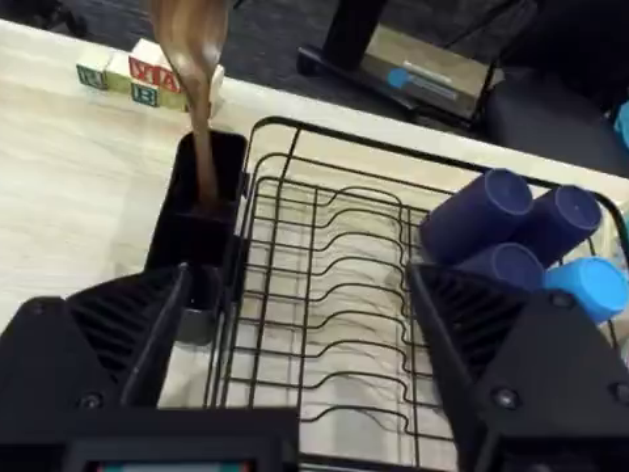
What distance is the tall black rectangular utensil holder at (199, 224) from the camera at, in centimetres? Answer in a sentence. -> The depth of the tall black rectangular utensil holder at (199, 224) is 37.4 cm.
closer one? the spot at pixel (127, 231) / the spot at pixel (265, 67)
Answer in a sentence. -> Of the spot at pixel (127, 231) and the spot at pixel (265, 67), nearest the camera position is the spot at pixel (127, 231).
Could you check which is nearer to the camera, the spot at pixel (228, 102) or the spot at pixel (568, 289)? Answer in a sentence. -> Comparing the spot at pixel (228, 102) with the spot at pixel (568, 289), the nearer to the camera is the spot at pixel (568, 289).
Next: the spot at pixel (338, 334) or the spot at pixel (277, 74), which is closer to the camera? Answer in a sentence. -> Comparing the spot at pixel (338, 334) with the spot at pixel (277, 74), the nearer to the camera is the spot at pixel (338, 334).
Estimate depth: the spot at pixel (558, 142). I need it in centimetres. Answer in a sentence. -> From where the picture was taken, the spot at pixel (558, 142) is about 135.8 cm away.
